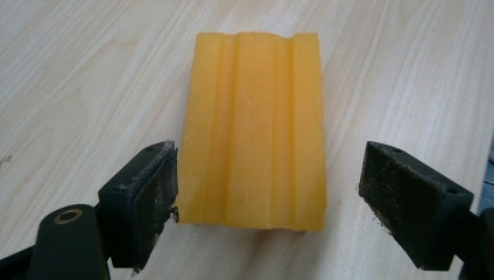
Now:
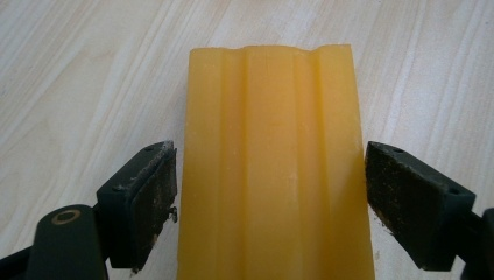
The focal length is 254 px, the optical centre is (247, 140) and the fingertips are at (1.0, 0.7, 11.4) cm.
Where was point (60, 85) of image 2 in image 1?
[92, 64]
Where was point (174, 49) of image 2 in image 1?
[185, 40]
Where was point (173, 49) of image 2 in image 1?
[184, 40]
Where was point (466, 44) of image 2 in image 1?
[415, 47]
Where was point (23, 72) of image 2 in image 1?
[64, 54]
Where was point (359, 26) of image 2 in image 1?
[332, 28]
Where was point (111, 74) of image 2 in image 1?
[133, 57]
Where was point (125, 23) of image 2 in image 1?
[148, 21]
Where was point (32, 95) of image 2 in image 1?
[69, 71]
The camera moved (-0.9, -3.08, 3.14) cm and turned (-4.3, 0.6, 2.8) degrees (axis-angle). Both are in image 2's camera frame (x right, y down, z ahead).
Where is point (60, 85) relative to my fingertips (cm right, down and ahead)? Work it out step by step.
Same point in image 1: (92, 64)
Lens distortion: small
Corrected for the turn = (92, 64) rotated by (4.3, -0.6, -2.8) degrees = (80, 50)
Shift in y = 50 − 85 = -35 px
Pixels from centre = 50 − 140 = -90 px
Depth = (focal length × move down − pixels from centre × move ahead) ÷ shift = (254 × (-3.08) − (-90) × 3.14) ÷ (-35) = (-782.32 − (-282.6)) ÷ (-35) = -499.72 ÷ (-35) = 14.3 cm
Right of the camera ≈ -10.7 cm
Down from the camera ≈ -3.1 cm
From the fingertips = (right, down, depth) − fingertips = (-10.7, -3.1, 14.3) − (1.0, 0.7, 11.4) = (-11.7, -3.8, 2.9) cm
Between the fingers? no
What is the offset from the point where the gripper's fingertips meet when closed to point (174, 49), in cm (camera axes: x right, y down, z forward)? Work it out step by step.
Same point in image 1: (185, 40)
Lens distortion: small
Corrected for the turn = (185, 40) rotated by (4.3, -0.6, -2.8) degrees = (175, 20)
Shift in y = 20 − 49 = -29 px
Pixels from centre = 20 − 140 = -120 px
Depth = (focal length × move down − pixels from centre × move ahead) ÷ shift = (254 × (-3.08) − (-120) × 3.14) ÷ (-29) = (-782.32 − (-376.8)) ÷ (-29) = -405.52 ÷ (-29) = 14.0 cm
Right of the camera = (x − centre x) × depth ÷ focal length = (174 − 247) × 14.0 ÷ 254 = -4.0 cm
Down from the camera = (y − centre y) × depth ÷ focal length = (49 − 140) × 14.0 ÷ 254 = -5.0 cm
From the fingertips = (right, down, depth) − fingertips = (-4.0, -5.0, 14.0) − (1.0, 0.7, 11.4) = (-5.0, -5.7, 2.6) cm
Between the fingers? no
